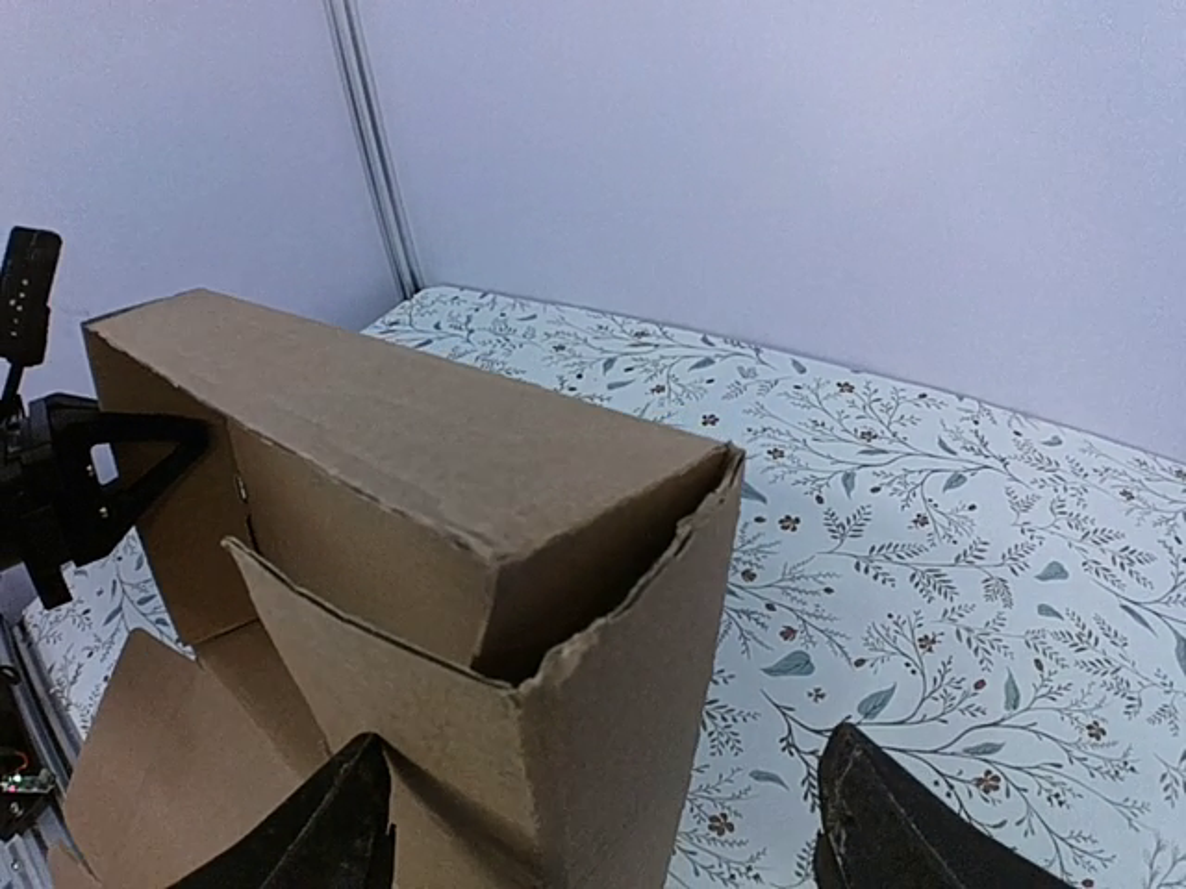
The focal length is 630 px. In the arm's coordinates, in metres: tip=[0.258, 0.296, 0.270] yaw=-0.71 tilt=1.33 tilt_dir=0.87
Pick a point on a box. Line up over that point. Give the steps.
Box: at (356, 462)
Spot straight below the gripper: (602, 766)
Error right in the picture ≈ -0.036 m
Error up in the picture ≈ 0.035 m
Picture right, in the arm's axes = (cos(yaw), sin(yaw)) = (cos(-0.71), sin(-0.71)) = (0.758, -0.652)
Picture up, in the arm's axes = (-sin(yaw), cos(yaw)) = (0.652, 0.758)
Move = error right * picture right + error up * picture up = -0.036 * (0.758, -0.652) + 0.035 * (0.652, 0.758) = (-0.004, 0.050) m
Target = tip + move = (0.258, 0.296) + (-0.004, 0.050) = (0.254, 0.346) m
Length of the move = sqrt((-0.004)^2 + 0.050^2) = 0.050 m
Lined up before moving (within 0.02 m)? 0.050 >= 0.02, so no
